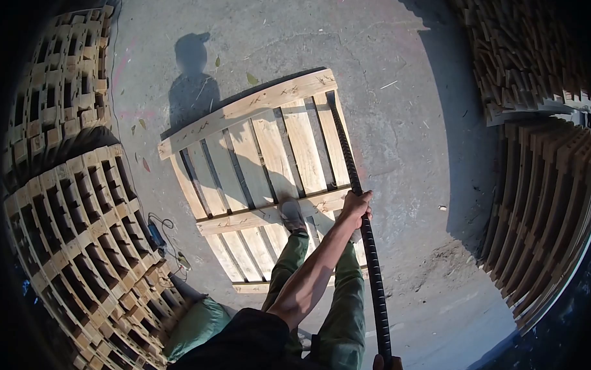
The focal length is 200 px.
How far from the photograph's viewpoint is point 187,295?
1471 millimetres

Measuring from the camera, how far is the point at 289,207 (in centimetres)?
93.2

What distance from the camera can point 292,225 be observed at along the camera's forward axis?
0.953 metres

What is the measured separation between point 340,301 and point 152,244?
1.611m

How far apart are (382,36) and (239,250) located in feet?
4.797

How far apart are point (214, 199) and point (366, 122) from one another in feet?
2.973

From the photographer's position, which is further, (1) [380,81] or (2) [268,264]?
(2) [268,264]

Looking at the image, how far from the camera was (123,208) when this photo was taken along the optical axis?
1.109 metres

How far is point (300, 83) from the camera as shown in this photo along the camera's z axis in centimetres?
78.2

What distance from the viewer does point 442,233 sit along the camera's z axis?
1.019m

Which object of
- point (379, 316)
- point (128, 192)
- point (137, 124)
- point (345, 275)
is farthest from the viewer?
point (128, 192)

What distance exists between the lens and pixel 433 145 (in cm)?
82.9

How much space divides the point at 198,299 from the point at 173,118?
1566 mm

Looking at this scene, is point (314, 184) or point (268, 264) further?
point (268, 264)

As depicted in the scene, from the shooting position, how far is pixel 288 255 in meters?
0.785

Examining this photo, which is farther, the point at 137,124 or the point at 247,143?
the point at 137,124

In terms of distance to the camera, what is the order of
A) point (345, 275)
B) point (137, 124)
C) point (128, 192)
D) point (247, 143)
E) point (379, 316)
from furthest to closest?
point (128, 192), point (137, 124), point (247, 143), point (345, 275), point (379, 316)

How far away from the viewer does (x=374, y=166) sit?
90.7 centimetres

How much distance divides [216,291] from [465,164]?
6.828 feet

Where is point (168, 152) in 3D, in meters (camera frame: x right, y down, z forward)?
(-0.706, -0.176, 0.925)

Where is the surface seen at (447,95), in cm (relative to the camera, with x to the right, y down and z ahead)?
(77.9, -46.6, 72.9)

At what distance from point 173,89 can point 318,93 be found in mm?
864

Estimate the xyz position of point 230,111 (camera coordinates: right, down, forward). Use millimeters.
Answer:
(-301, -333, 838)
